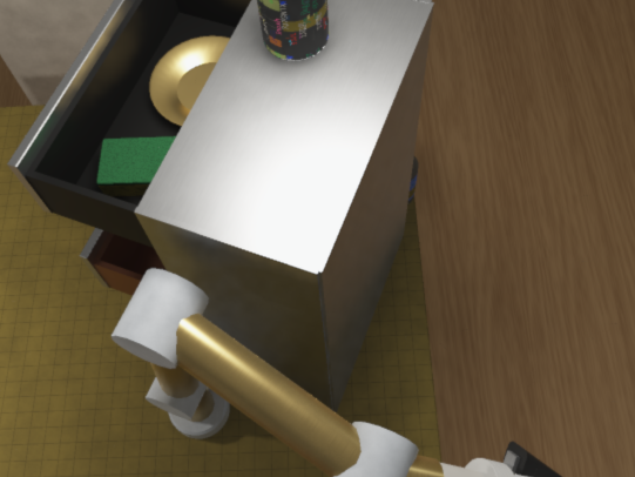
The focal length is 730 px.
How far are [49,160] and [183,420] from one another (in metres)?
0.533

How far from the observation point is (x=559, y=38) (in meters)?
2.387

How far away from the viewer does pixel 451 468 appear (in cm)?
78.2

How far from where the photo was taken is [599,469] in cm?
178.3

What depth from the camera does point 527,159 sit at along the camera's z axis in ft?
7.178

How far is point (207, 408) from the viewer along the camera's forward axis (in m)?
1.153

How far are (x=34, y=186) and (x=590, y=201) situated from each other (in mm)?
1701

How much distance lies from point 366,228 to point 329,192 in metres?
0.164

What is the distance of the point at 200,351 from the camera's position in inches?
29.42

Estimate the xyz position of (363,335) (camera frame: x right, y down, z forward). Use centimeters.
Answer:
(7.7, 16.3, 123.3)

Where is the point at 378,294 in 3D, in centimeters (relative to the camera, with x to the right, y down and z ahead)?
(10.5, 9.6, 126.1)

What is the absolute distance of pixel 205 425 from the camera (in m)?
1.176

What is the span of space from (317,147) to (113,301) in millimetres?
702

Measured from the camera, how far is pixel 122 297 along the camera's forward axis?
132.3 cm

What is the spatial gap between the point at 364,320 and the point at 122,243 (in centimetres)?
39.7

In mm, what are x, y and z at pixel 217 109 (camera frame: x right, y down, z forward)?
(-107, -138, 788)

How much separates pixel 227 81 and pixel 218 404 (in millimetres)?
590

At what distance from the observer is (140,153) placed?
0.862 meters
